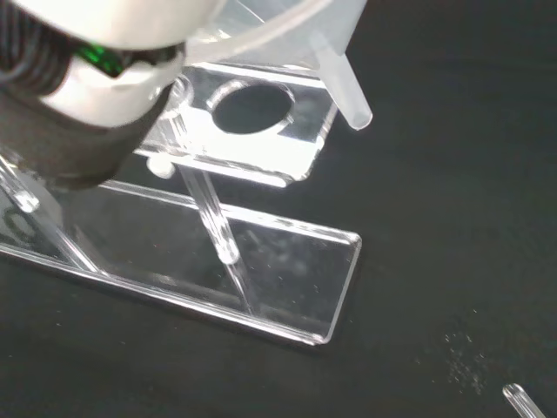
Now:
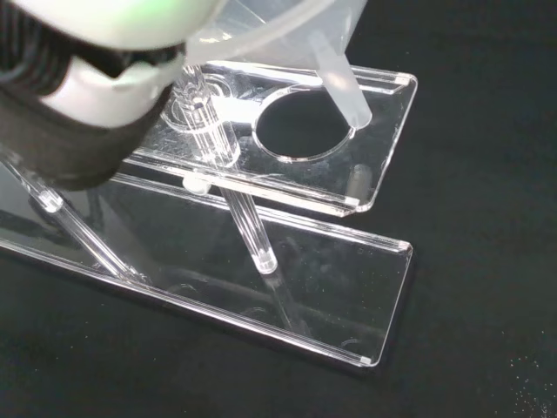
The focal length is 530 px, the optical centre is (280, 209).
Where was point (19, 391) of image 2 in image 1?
out of view
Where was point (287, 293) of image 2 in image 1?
[247, 280]
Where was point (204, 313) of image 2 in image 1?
[170, 301]
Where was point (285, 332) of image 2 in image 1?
[245, 315]
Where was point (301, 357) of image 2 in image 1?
[259, 337]
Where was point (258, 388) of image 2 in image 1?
[218, 366]
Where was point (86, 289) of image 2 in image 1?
[58, 282]
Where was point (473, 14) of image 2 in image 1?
[419, 38]
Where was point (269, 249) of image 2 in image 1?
[231, 240]
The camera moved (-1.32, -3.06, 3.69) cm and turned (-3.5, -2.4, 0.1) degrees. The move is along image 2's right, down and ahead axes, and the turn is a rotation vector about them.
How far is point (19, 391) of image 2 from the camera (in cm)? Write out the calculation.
In image 1: out of view, so can't triangulate
Estimated depth ≈ 39.1 cm
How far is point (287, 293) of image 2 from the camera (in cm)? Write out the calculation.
In image 1: (247, 280)
Lens distortion: small
Corrected for the turn = (247, 280) rotated by (3.5, 2.4, -0.1) degrees = (269, 247)
Parallax in y = 247 - 293 = -46 px
Pixels from centre = 247 - 209 = 38 px
Depth = (focal length * move down - pixels from centre * move ahead) / parallax = (530 * (-3.06) - 38 * 3.69) / (-46) = (-1621.8 - 140.22) / (-46) = -1762.02 / (-46) = 38.3 cm
